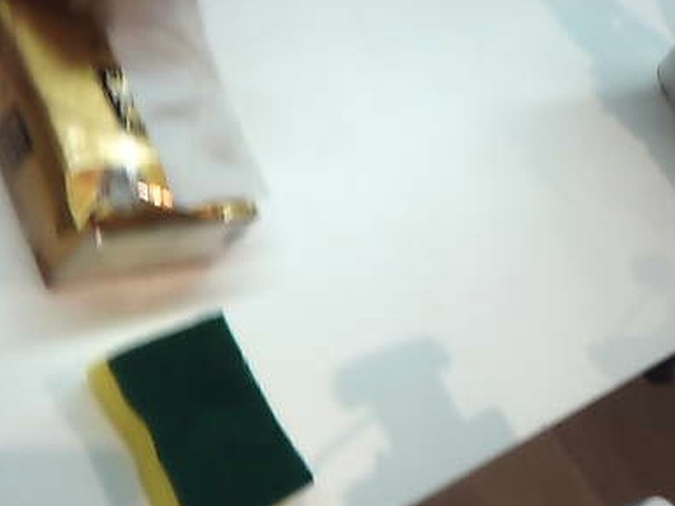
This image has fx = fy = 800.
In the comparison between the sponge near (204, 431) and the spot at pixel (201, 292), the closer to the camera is the sponge near (204, 431).
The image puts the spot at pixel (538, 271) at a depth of 25 inches.
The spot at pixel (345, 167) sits 22 inches from the camera.
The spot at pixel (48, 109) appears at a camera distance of 15 inches.
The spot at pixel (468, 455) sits 20 inches from the camera.
